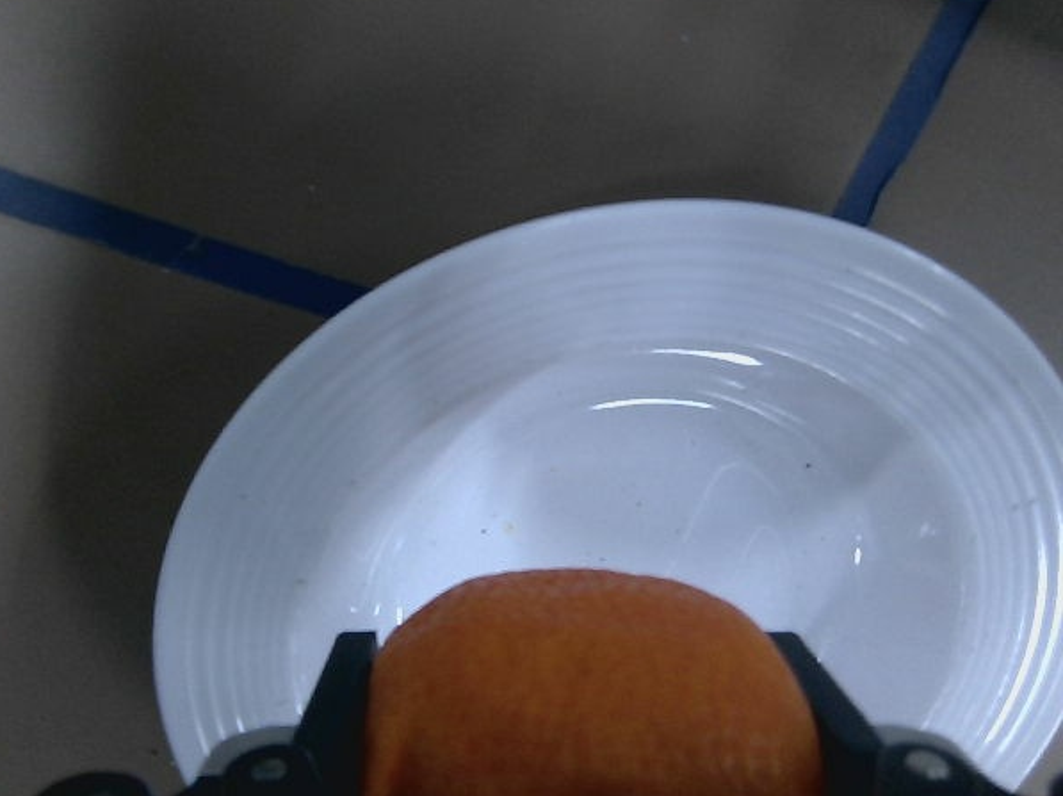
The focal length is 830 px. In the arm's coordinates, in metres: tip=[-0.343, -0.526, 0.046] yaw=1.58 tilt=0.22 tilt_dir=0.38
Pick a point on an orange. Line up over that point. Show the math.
Orange: pixel (535, 684)
Where the gripper would land: (532, 547)
Offset right in the image ≈ -0.008 m
Offset up in the image ≈ 0.016 m, ignoring height (the point only appears below the landing spot because of the viewpoint)
Image right, in the arm's axes = (cos(yaw), sin(yaw)) = (cos(1.58), sin(1.58)) = (-0.009, 1.000)
Image up, in the arm's axes = (-sin(yaw), cos(yaw)) = (-1.000, -0.009)
Move = offset right · image right + offset up · image up = -0.008 · (-0.009, 1.000) + 0.016 · (-1.000, -0.009) = (-0.016, -0.008) m
New position = tip + move = (-0.343, -0.526) + (-0.016, -0.008) = (-0.359, -0.534) m
Length of the move = √((-0.016)² + (-0.008)²) = 0.018 m
Lined up to begin with (within 0.02 m)? 0.018 < 0.02, so yes
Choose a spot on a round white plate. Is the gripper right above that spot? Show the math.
Round white plate: pixel (752, 403)
Where the gripper would land: (532, 547)
Offset right in the image ≈ 0.049 m
Offset up in the image ≈ 0.039 m
Image right, in the arm's axes = (cos(yaw), sin(yaw)) = (cos(1.58), sin(1.58)) = (-0.009, 1.000)
Image up, in the arm's axes = (-sin(yaw), cos(yaw)) = (-1.000, -0.009)
Move = offset right · image right + offset up · image up = 0.049 · (-0.009, 1.000) + 0.039 · (-1.000, -0.009) = (-0.039, 0.049) m
New position = tip + move = (-0.343, -0.526) + (-0.039, 0.049) = (-0.382, -0.477) m
Length of the move = √((-0.039)² + 0.049²) = 0.063 m
Lined up (within 0.02 m)? 0.063 ≥ 0.02, so no
